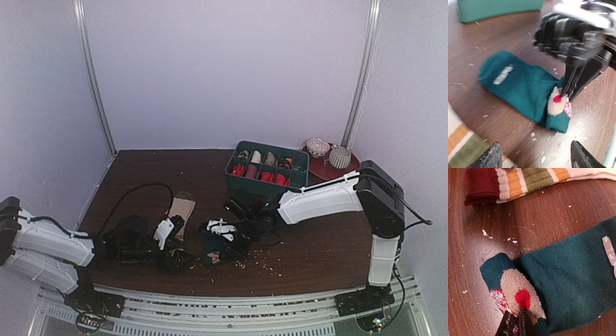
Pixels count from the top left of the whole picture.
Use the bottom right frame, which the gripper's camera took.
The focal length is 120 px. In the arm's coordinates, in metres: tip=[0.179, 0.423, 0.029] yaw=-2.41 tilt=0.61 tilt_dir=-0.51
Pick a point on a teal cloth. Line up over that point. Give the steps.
Teal cloth: pixel (569, 273)
Spot straight below the gripper: (516, 315)
Offset right in the image ≈ 0.045 m
Offset up in the image ≈ 0.035 m
Image right, in the arm's axes = (cos(yaw), sin(yaw)) = (cos(-2.41), sin(-2.41)) = (-0.744, -0.668)
Image up, in the arm's axes = (-sin(yaw), cos(yaw)) = (0.668, -0.744)
Move = offset right · image right + offset up · image up = 0.045 · (-0.744, -0.668) + 0.035 · (0.668, -0.744) = (-0.010, -0.056) m
Goal = tip + move = (0.179, 0.423) + (-0.010, -0.056) = (0.169, 0.367) m
Length of the move = √((-0.010)² + (-0.056)²) = 0.057 m
Already lined up (within 0.02 m)? 0.057 ≥ 0.02, so no
